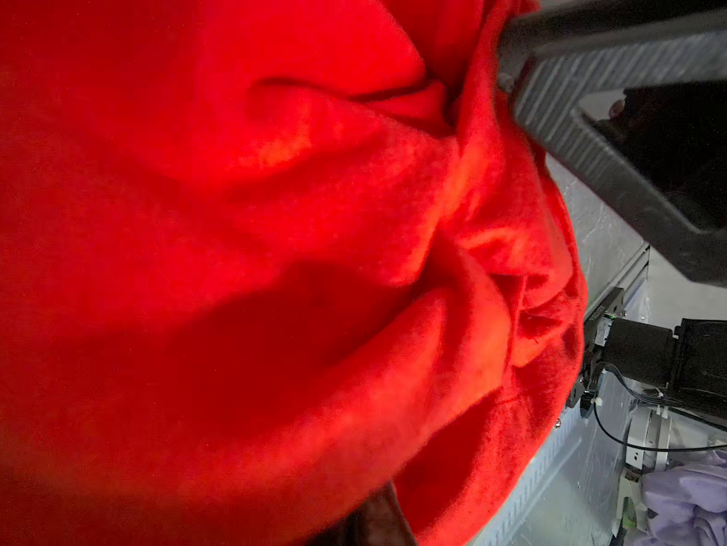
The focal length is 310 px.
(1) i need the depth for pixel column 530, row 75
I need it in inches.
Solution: ~2.7 in
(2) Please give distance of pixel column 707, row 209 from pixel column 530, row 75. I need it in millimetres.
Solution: ~54 mm
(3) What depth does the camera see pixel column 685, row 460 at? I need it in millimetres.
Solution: ~594 mm
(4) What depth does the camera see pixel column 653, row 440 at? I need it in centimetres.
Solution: ~59.9 cm
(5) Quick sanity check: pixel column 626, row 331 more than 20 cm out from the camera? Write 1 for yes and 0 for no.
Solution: 1
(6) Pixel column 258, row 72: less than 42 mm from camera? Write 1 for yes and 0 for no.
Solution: 0
